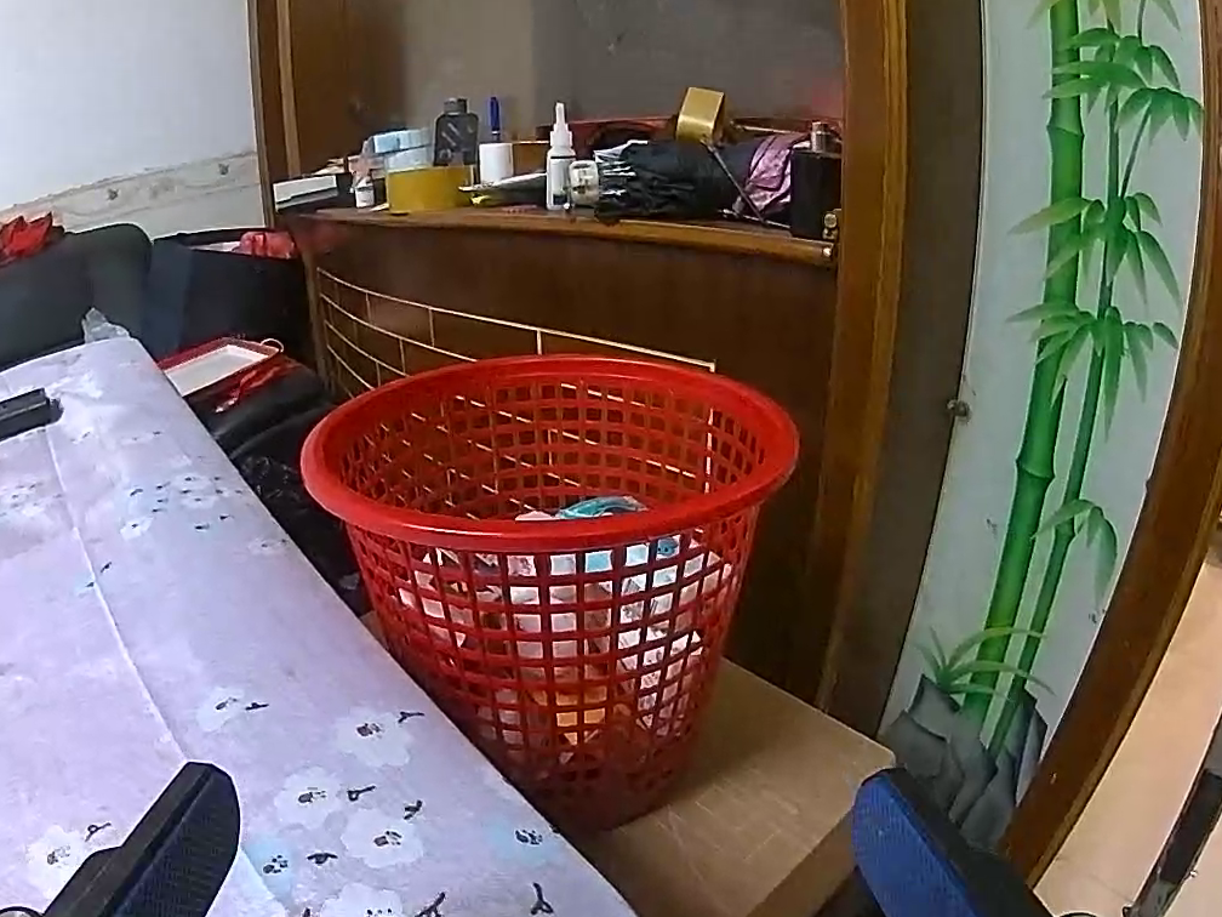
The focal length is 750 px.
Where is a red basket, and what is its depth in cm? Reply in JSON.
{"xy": [570, 641], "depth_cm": 26.5}
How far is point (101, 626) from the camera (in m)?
0.25
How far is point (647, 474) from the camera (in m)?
0.40
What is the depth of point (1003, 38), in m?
0.38
